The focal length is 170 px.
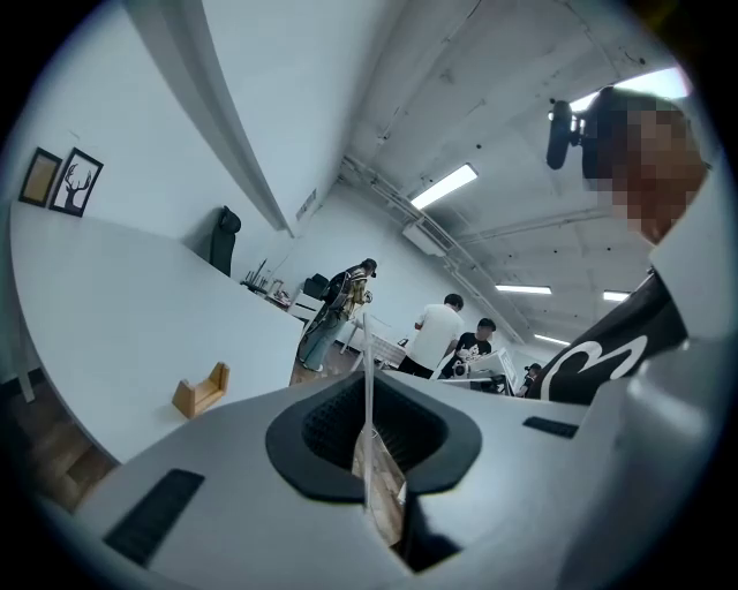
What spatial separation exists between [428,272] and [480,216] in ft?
5.211

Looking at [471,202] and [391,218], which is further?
[391,218]

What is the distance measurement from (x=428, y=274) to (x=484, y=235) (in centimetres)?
141.3

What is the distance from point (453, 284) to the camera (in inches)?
153.30

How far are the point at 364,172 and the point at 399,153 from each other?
72.1 cm

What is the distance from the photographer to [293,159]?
49.22 inches

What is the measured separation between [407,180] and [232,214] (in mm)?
2546

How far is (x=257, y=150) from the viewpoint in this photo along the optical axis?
79.5cm

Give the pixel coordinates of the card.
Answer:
(369, 403)

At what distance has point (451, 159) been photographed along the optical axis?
1.807 m

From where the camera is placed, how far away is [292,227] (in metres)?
2.399

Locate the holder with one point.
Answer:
(201,388)

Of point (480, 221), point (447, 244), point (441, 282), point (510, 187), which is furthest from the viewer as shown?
point (441, 282)

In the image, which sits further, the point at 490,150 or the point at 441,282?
the point at 441,282

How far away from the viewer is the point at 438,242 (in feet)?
9.981

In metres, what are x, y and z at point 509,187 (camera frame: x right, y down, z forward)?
(1.860, -1.391, 1.701)

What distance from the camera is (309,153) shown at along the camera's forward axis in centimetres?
142.4

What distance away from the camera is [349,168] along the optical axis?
259.5 cm

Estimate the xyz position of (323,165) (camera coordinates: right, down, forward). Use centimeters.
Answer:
(-57.0, -166.1, 193.2)
